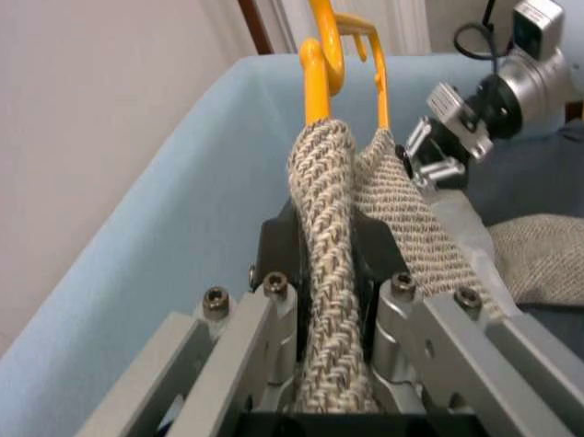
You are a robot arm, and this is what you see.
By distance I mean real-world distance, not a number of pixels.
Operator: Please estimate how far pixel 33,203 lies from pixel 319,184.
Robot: 50.0 cm
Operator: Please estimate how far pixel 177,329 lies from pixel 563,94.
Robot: 45.1 cm
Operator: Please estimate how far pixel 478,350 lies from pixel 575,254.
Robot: 47.3 cm
